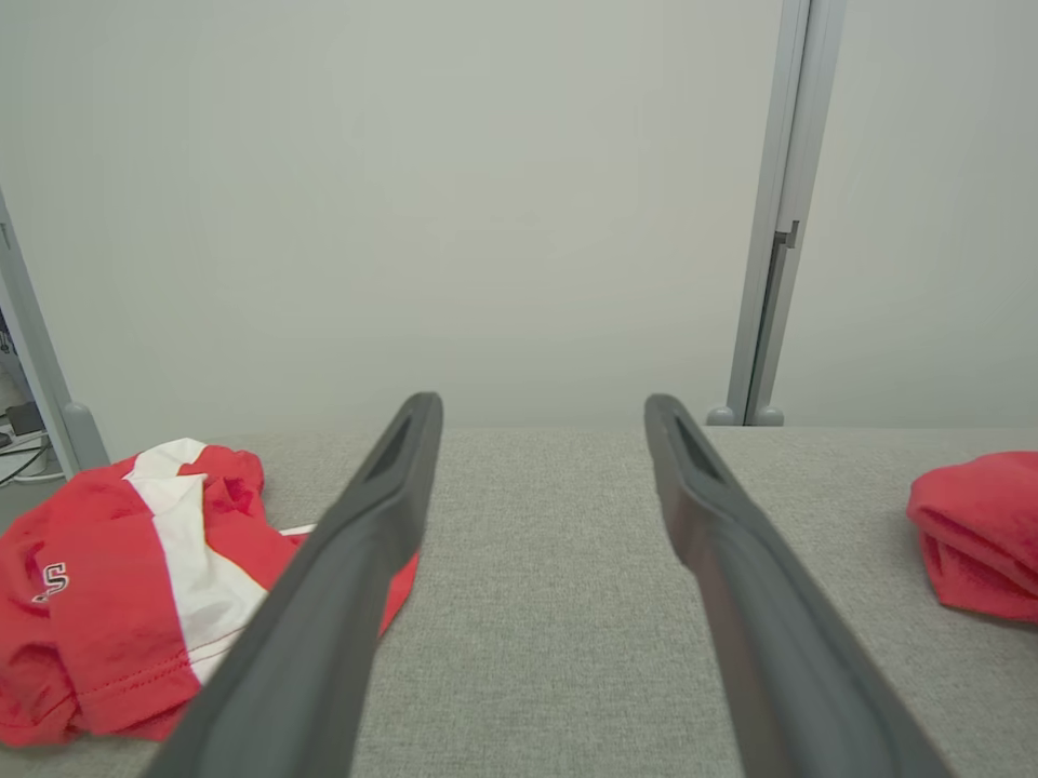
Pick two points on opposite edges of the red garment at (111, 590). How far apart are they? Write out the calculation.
Real size ≈ 19.5 cm
Endpoints: (7, 743), (210, 446)
Apparent size = √((210 − 7)² + (743 − 446)²) = 360 px
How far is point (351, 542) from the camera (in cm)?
7.2
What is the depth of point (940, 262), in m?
0.673
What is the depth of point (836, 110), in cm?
60.7
